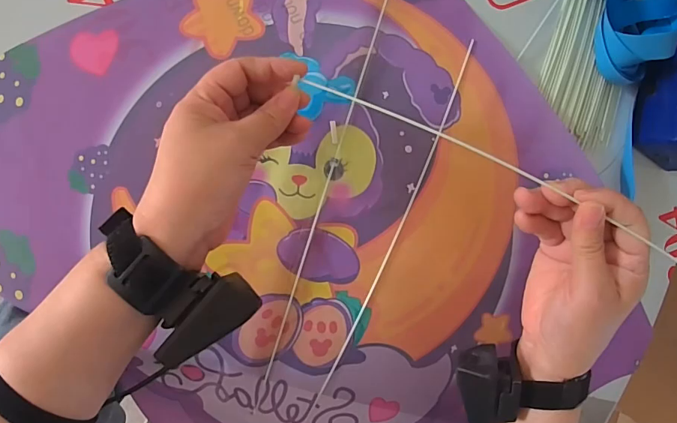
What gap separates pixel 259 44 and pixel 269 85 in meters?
0.07

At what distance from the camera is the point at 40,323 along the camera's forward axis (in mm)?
217

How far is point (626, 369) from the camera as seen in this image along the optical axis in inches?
16.73

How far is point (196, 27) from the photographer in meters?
0.33

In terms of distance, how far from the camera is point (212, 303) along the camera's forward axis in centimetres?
26.0

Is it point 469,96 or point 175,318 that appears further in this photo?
point 469,96

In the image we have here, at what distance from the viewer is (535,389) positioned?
27.2 centimetres

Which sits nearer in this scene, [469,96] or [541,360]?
[541,360]

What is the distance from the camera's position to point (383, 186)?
363 millimetres

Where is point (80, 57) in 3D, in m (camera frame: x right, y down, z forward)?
(-0.201, -0.130, 0.313)

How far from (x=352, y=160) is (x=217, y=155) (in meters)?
0.14

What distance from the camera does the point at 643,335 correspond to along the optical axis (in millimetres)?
422

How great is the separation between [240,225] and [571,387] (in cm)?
26.9

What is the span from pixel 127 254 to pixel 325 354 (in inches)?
7.83

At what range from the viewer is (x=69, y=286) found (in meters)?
0.23

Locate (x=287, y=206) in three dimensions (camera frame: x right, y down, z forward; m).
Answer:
(-0.039, -0.004, 0.349)

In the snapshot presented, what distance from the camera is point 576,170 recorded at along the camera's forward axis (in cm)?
35.9

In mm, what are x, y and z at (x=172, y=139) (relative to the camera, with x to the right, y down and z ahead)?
(-93, -42, 250)

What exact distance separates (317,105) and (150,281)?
182 mm

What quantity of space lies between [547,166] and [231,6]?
0.938ft
